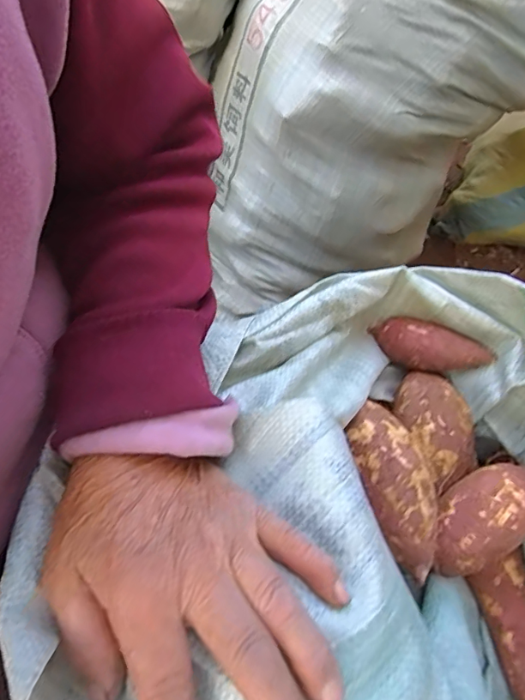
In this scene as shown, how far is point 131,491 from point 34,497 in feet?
0.182

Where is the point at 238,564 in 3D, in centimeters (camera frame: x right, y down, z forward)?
(-0.9, 8.4, 19.1)

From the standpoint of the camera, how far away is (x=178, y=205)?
25.5cm

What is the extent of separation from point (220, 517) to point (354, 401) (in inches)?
5.74

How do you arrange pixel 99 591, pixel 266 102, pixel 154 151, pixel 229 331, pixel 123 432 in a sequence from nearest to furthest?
pixel 99 591 < pixel 123 432 < pixel 154 151 < pixel 229 331 < pixel 266 102

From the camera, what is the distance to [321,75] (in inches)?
20.62

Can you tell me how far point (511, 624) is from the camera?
33.9 cm

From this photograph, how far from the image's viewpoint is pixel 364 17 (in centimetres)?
49.5

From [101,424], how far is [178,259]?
92 mm

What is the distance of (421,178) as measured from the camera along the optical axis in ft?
2.042

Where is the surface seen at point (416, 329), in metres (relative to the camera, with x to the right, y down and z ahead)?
(0.122, -0.016, 0.386)

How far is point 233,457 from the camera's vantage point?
254 millimetres

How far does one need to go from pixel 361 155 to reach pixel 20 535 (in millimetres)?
532

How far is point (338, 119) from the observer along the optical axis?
0.546 m

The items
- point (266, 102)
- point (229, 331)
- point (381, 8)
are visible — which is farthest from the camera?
point (266, 102)

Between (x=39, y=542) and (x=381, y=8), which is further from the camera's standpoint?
(x=381, y=8)

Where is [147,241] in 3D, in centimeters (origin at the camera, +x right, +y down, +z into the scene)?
(-5.7, -5.4, 24.4)

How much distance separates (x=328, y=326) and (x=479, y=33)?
0.389 meters

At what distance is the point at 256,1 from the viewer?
1.856 feet

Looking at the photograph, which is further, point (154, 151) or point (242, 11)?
point (242, 11)

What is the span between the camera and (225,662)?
0.174 m

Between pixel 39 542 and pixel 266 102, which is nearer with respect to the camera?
pixel 39 542
